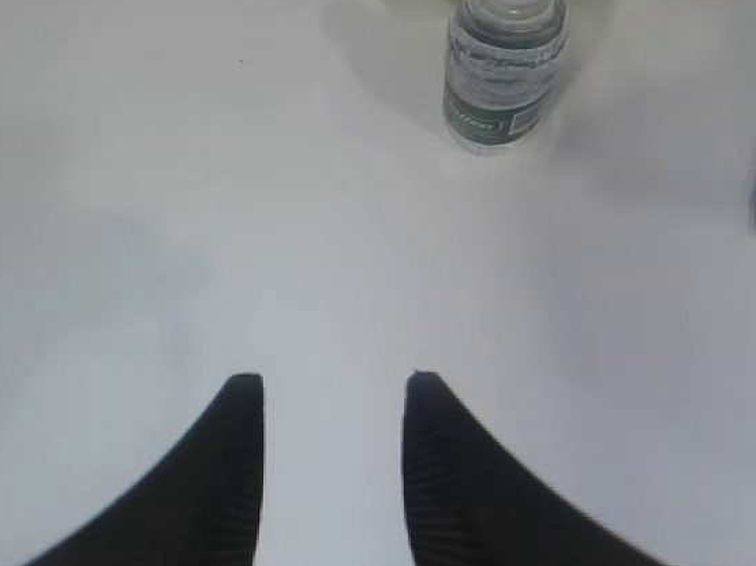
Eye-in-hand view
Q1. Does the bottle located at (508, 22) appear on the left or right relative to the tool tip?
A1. Right.

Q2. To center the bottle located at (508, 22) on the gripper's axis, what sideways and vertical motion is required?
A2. Right 3.1 inches and up 2.3 inches.

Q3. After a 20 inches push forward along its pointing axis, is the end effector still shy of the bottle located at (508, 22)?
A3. Nope.

